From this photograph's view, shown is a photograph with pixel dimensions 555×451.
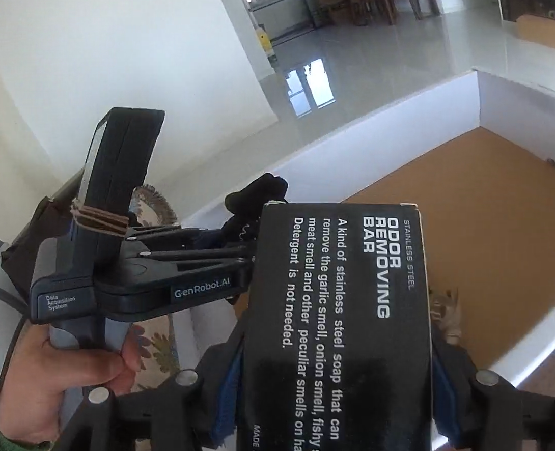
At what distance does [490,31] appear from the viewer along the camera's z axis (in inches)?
80.18

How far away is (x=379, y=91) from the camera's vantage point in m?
1.844

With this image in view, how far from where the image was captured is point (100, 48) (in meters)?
1.387

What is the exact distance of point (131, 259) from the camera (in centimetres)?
16.0

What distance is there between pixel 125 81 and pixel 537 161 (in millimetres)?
1946

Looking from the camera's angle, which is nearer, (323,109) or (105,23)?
(105,23)

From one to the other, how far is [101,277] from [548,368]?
1.049 ft

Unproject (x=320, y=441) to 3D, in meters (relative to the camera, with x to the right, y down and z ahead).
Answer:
(0.009, 0.059, 0.071)

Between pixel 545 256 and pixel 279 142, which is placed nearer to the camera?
pixel 545 256

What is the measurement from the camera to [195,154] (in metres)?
2.023

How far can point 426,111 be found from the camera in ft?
1.220

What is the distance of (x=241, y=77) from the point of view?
1808 millimetres

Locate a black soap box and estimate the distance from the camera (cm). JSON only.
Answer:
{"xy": [336, 345], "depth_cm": 8.2}

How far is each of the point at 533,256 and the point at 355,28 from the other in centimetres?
436.1

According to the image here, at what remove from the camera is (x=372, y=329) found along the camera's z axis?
8.3cm

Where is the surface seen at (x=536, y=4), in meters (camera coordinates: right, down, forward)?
(2.184, -2.097, 1.546)

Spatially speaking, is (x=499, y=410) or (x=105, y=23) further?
(x=105, y=23)

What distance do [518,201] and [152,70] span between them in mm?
1886
